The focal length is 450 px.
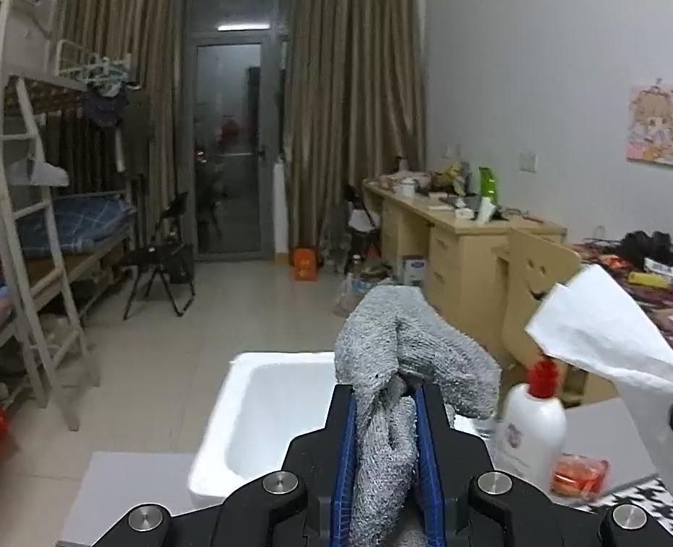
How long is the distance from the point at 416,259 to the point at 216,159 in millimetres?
2078

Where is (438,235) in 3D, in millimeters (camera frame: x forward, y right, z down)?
(2047, 479, -179)

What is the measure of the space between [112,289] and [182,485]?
3.198m

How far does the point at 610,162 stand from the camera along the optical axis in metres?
1.530

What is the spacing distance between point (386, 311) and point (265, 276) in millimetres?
3486

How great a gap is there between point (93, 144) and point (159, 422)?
268.0 centimetres

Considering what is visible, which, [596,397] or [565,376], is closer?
[596,397]

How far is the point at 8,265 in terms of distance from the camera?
1.452 meters

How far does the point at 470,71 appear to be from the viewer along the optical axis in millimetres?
2751

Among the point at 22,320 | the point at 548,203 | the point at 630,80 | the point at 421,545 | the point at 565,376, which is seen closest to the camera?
the point at 421,545

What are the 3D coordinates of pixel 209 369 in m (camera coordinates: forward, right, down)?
(2.126, -0.640, 0.471)

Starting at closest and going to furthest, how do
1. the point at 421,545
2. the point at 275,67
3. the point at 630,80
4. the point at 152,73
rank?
the point at 421,545 → the point at 630,80 → the point at 152,73 → the point at 275,67

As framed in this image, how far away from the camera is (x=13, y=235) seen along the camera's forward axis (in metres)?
1.310

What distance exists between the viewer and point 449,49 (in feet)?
10.027

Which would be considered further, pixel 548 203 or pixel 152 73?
pixel 152 73

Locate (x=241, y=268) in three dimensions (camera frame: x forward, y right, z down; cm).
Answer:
(376.4, -81.9, -4.7)

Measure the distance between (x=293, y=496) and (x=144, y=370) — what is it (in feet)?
7.491

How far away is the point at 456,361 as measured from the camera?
127mm

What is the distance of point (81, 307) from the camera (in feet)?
8.241

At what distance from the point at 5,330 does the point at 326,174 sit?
2773 millimetres

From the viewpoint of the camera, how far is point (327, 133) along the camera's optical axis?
11.787ft

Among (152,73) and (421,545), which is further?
(152,73)

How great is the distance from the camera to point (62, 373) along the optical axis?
1979mm
